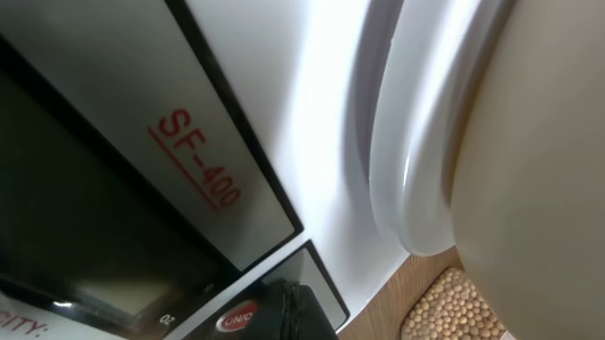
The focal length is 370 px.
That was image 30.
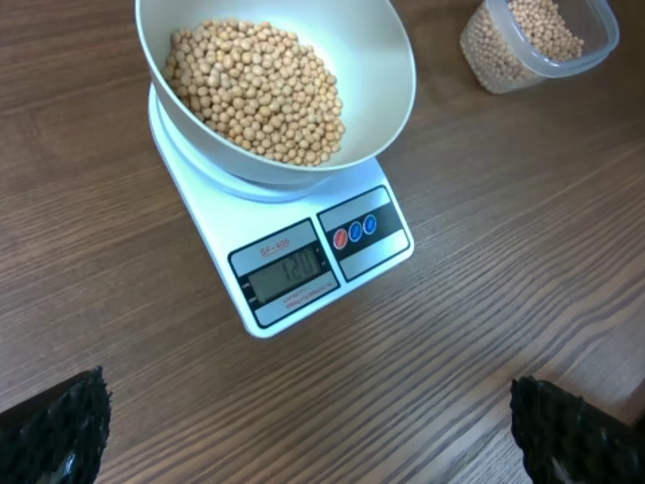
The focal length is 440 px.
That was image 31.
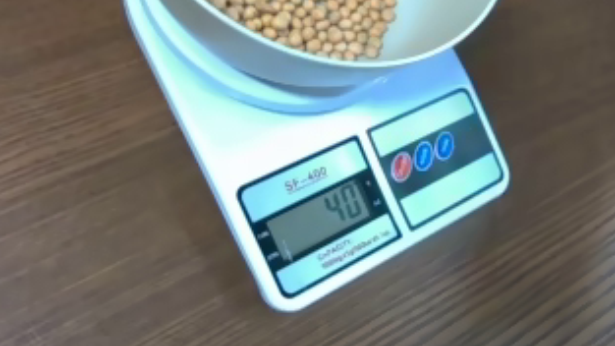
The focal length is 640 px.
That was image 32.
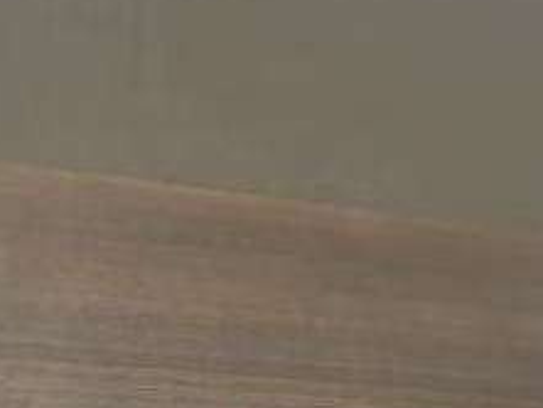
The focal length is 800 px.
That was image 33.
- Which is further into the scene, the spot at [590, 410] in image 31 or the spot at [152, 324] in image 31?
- Looking at the spot at [590, 410] in image 31 and the spot at [152, 324] in image 31, the one further back is the spot at [152, 324] in image 31.
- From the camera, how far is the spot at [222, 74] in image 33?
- The camera depth at the spot at [222, 74] in image 33 is 59.0 cm.
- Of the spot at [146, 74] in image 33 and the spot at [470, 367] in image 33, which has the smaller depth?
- The nearer to the camera, of the spot at [146, 74] in image 33 and the spot at [470, 367] in image 33, is the spot at [470, 367] in image 33.
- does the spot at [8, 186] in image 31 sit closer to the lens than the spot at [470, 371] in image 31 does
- yes
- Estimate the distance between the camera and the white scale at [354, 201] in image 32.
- The white scale at [354, 201] in image 32 appears at a camera distance of 30.7 cm.
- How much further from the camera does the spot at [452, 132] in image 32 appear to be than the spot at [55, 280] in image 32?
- From the viewpoint, the spot at [452, 132] in image 32 is farther than the spot at [55, 280] in image 32 by approximately 5.3 cm.
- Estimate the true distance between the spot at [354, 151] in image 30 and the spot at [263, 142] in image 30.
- The 3D distance between the spot at [354, 151] in image 30 and the spot at [263, 142] in image 30 comes to 2.5 cm.
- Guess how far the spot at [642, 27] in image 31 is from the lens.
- By my estimate, the spot at [642, 27] in image 31 is 61.6 cm from the camera.
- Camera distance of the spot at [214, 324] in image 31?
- The spot at [214, 324] in image 31 is at a depth of 28.9 cm.
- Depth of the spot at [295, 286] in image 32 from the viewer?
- Measured from the camera, the spot at [295, 286] in image 32 is 29.1 cm away.
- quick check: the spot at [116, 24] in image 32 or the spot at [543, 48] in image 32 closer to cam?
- In the comparison between the spot at [116, 24] in image 32 and the spot at [543, 48] in image 32, the closer to the camera is the spot at [116, 24] in image 32.
